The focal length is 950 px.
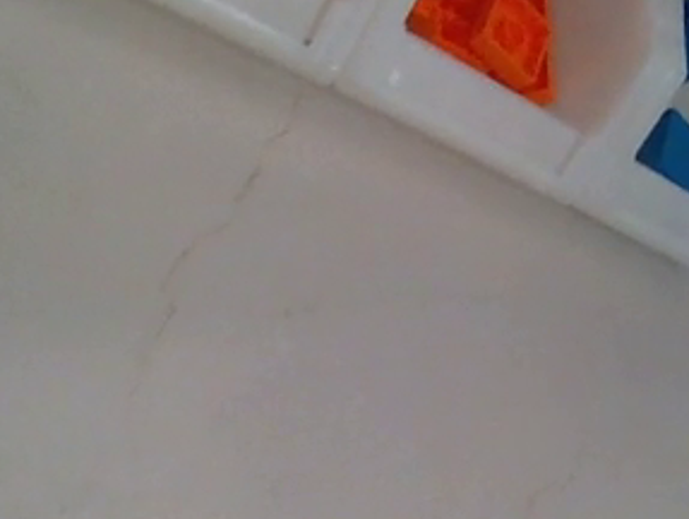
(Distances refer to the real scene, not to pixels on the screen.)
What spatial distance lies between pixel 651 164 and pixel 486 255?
10.5 cm

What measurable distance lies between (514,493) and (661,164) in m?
0.176

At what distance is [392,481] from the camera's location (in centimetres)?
33.1

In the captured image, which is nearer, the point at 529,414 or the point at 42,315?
the point at 42,315

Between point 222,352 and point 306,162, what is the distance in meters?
0.086

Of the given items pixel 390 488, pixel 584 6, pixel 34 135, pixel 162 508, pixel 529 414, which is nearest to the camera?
pixel 162 508

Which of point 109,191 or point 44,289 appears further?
point 109,191

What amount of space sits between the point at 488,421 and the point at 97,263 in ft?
0.533

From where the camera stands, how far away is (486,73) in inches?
15.63

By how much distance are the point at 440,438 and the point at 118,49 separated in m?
0.178

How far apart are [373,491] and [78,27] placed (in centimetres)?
18.4

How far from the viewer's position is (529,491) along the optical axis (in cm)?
36.7

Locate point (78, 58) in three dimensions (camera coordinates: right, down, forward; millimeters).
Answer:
(-86, -64, 320)

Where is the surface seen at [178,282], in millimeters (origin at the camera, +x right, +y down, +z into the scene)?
(-54, 8, 311)

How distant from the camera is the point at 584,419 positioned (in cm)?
40.0

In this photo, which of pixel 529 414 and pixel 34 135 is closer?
pixel 34 135

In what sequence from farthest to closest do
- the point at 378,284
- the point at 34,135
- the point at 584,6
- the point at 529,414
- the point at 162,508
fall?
the point at 584,6 → the point at 529,414 → the point at 378,284 → the point at 34,135 → the point at 162,508

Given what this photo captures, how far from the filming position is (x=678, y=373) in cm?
44.9

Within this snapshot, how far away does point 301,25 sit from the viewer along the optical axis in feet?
1.082

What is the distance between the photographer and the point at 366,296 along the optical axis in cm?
35.4

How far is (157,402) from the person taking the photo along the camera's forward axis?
0.292 meters

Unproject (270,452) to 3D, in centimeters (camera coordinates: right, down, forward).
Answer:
(-2.4, 6.4, 30.8)

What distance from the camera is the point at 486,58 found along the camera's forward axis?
39.3cm
